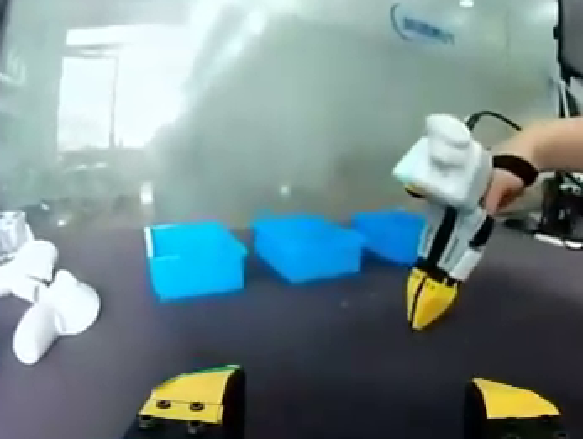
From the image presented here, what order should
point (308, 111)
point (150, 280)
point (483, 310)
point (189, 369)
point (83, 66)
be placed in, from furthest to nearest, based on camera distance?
point (308, 111), point (83, 66), point (150, 280), point (483, 310), point (189, 369)

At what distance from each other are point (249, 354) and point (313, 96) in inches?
24.31

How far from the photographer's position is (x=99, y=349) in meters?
0.277

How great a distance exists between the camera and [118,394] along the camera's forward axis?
0.725ft

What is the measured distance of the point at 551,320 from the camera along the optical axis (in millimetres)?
309

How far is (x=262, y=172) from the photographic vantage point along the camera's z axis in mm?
760

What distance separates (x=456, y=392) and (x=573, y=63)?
790 millimetres

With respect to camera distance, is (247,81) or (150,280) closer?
(150,280)

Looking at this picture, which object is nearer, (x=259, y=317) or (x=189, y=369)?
(x=189, y=369)

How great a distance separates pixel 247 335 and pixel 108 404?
15.0 cm

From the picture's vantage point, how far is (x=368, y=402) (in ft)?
0.734

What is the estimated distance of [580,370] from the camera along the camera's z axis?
21.3cm

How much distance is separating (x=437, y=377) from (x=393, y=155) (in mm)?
715

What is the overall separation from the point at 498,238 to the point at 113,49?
0.893m

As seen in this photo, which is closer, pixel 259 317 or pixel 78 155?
pixel 259 317

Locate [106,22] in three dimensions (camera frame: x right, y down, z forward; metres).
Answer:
(-0.388, -0.380, 0.561)

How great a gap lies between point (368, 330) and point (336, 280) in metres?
0.138

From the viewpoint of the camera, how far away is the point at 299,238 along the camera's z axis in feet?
1.951

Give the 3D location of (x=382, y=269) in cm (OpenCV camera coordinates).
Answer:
(13.1, 7.3, 50.2)

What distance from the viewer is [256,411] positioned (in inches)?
8.61

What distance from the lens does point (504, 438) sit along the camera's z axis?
0.063 meters

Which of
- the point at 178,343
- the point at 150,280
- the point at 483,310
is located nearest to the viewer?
the point at 178,343

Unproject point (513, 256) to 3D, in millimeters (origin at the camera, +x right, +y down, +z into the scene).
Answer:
(394, 67, 547)
